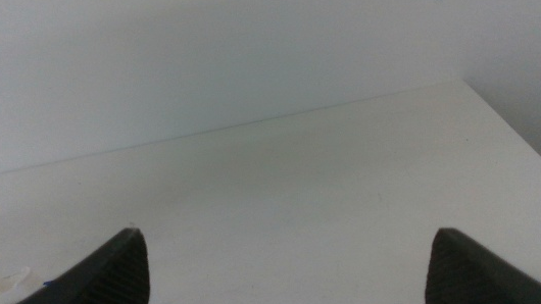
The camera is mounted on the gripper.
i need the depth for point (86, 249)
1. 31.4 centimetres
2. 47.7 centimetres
2
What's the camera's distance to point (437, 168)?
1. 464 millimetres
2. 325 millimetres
1
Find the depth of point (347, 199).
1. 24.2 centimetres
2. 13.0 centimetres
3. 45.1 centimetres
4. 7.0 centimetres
3
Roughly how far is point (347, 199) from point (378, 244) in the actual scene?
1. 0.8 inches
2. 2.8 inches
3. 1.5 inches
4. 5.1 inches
2
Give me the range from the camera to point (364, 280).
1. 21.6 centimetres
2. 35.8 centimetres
2
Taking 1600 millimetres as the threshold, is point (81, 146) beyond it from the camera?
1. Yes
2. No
2
